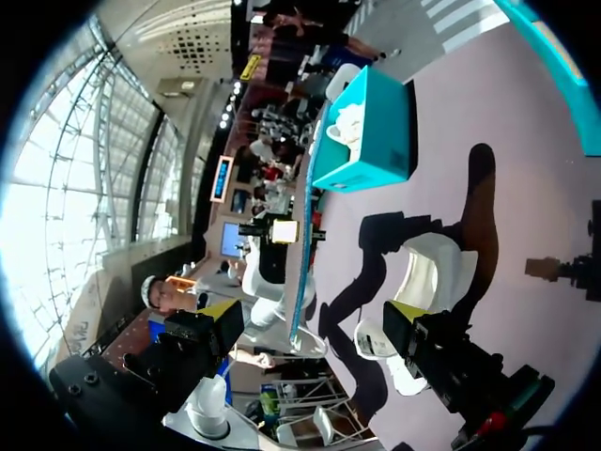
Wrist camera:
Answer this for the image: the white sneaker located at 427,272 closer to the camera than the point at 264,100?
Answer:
yes
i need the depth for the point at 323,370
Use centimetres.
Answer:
The point at 323,370 sits about 180.1 cm away.
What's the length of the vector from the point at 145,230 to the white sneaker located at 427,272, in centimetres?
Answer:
Looks like 647.5 cm.
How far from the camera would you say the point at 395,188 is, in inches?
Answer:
18.2 in from the camera.
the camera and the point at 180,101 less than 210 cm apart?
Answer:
no
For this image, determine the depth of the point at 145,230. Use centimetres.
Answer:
About 423.5 cm.
